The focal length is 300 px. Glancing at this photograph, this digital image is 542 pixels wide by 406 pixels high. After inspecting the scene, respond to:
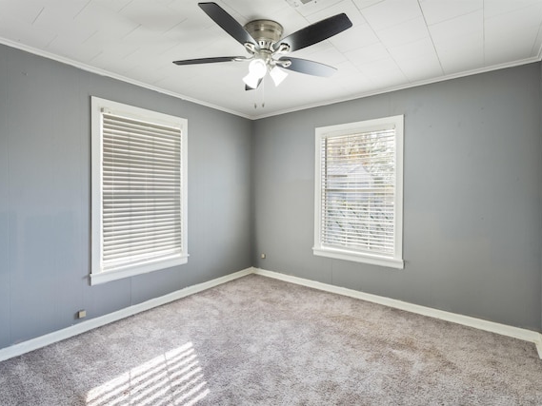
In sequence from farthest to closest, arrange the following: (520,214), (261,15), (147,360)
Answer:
(520,214)
(147,360)
(261,15)

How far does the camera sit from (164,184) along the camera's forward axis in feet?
11.9

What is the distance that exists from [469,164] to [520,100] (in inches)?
26.9

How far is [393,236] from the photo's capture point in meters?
3.58

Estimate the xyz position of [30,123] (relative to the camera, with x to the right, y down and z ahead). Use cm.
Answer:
(-204, -68, 253)

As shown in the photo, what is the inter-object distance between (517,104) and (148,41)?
3290mm

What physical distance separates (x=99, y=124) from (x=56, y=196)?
81 cm

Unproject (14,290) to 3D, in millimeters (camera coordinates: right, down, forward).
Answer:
(-2111, 721, 2457)

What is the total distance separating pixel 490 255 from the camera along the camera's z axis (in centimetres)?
299

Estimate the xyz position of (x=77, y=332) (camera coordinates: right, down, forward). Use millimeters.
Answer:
(-1822, 1219, 2823)

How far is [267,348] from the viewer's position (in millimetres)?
2609

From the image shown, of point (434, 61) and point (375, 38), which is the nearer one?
point (375, 38)

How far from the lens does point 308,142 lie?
4256mm

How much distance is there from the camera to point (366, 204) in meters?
3.80

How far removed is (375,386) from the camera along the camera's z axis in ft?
6.97

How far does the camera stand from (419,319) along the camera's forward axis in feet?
10.6

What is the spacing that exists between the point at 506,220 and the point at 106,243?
3907 millimetres

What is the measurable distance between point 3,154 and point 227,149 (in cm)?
256

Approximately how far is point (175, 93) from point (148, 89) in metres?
0.34

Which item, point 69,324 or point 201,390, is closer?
point 201,390

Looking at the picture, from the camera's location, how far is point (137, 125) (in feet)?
10.9

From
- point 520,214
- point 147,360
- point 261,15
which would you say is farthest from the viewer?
point 520,214

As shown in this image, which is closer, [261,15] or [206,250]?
[261,15]
